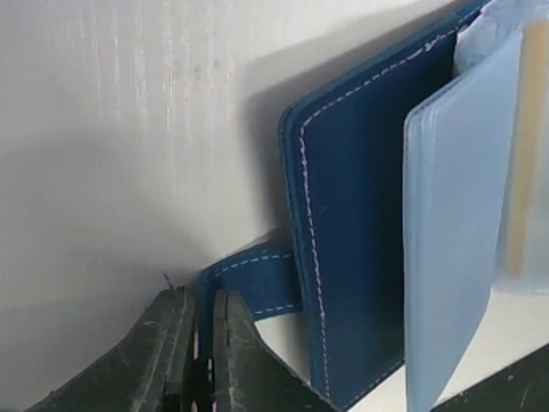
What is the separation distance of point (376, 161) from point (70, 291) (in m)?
0.078

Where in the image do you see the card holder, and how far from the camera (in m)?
[350,209], 0.155 m

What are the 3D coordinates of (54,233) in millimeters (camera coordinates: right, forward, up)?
(-44, 122, -5)

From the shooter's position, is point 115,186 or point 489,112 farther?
point 489,112

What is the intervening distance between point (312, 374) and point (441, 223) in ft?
0.182

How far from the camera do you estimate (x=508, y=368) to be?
274 mm

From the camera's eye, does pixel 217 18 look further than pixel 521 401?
No

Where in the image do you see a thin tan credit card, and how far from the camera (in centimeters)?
(525,147), 17.7 centimeters

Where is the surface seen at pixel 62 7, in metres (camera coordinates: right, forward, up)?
(-0.037, 0.106, 0.035)

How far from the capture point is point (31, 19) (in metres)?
0.104

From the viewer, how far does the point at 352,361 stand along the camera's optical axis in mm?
178

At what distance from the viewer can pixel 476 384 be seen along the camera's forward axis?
0.262 metres

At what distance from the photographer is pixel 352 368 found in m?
0.179

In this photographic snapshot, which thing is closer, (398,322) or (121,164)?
(121,164)

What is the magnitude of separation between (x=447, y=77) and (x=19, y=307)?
0.116m

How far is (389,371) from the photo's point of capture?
195 millimetres

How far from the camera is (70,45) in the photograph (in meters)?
0.110

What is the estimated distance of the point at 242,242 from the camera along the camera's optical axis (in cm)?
15.2

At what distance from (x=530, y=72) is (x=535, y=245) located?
2.17 inches
